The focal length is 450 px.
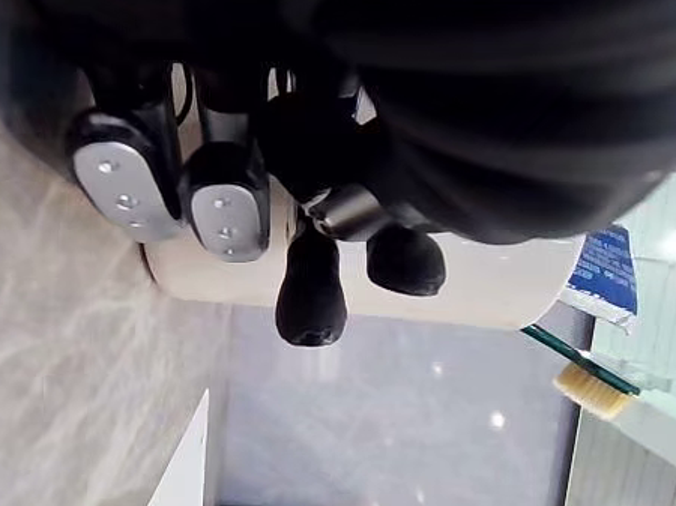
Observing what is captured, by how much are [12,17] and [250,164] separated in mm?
45

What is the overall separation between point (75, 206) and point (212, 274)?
66 mm

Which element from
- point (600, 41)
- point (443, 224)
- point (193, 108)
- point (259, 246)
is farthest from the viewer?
point (193, 108)

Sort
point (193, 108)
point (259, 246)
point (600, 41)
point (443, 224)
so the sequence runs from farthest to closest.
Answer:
1. point (193, 108)
2. point (259, 246)
3. point (443, 224)
4. point (600, 41)

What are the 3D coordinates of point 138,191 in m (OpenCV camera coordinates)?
(-0.042, -0.013, 0.092)

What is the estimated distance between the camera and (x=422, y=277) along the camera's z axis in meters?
0.098

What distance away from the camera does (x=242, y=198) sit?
0.088 metres

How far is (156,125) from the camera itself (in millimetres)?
86

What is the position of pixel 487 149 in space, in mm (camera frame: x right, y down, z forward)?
(18, -12, 56)

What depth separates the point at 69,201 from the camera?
0.094m

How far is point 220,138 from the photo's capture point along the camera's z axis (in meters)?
0.089

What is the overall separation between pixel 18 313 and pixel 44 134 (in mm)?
34

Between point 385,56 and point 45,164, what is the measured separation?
0.069m

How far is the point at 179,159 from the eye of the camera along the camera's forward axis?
0.097 m

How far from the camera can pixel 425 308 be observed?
0.159 meters

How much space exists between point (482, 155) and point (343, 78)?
0.036 metres

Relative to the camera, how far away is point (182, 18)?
0.067 m

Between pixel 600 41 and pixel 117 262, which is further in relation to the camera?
pixel 117 262

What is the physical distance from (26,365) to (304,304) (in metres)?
0.058

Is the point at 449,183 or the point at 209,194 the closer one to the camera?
the point at 449,183

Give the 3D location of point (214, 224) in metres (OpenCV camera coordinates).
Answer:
(-0.026, -0.006, 0.094)

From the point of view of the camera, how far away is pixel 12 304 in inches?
3.00

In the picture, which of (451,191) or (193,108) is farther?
(193,108)
